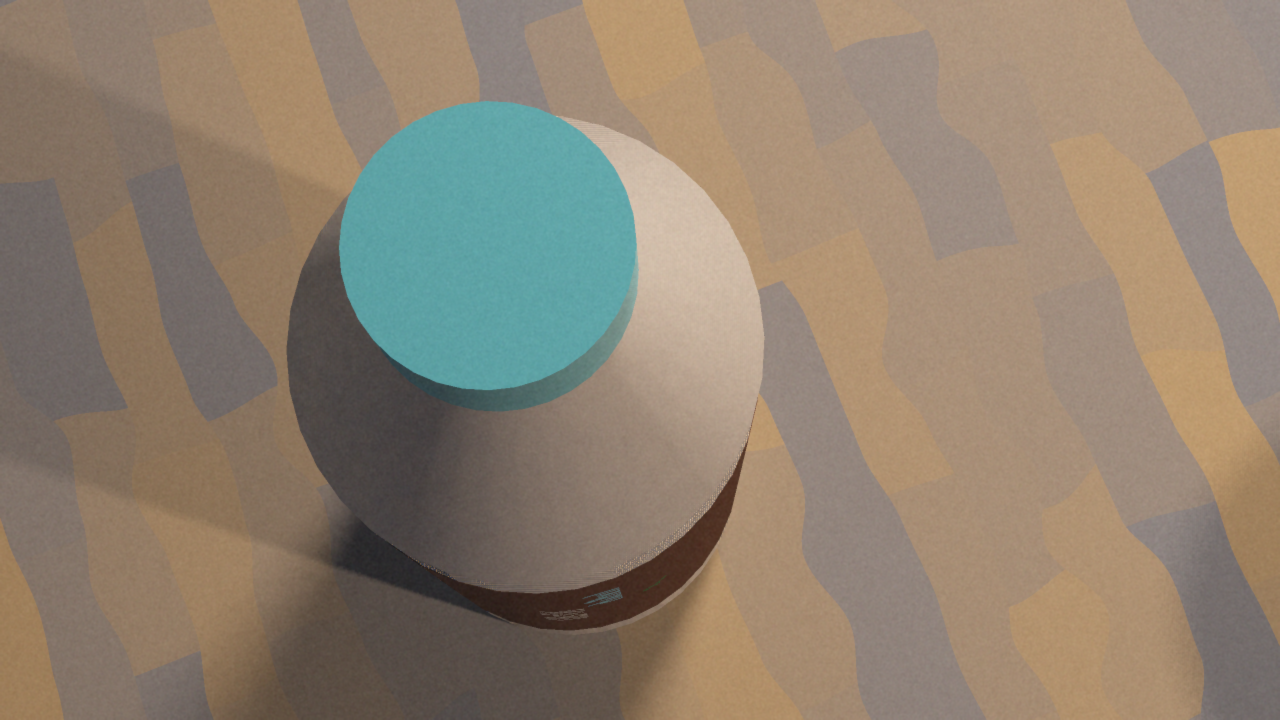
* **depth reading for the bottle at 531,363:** 8 in
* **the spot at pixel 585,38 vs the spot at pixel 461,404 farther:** The spot at pixel 585,38
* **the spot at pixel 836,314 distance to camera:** 14 in
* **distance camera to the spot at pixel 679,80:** 15 in
